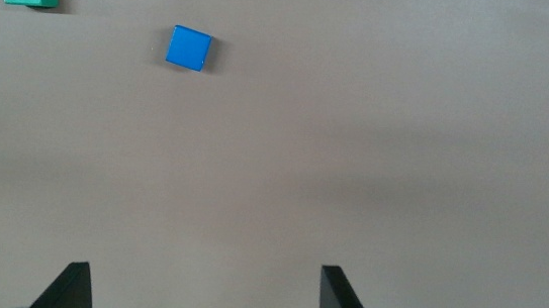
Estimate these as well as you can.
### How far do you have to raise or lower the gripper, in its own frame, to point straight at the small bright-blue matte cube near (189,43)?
5.3 in up.

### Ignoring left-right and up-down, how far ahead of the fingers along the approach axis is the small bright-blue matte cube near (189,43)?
Approximately 14.6 in.

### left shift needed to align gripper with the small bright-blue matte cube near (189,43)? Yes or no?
Yes.

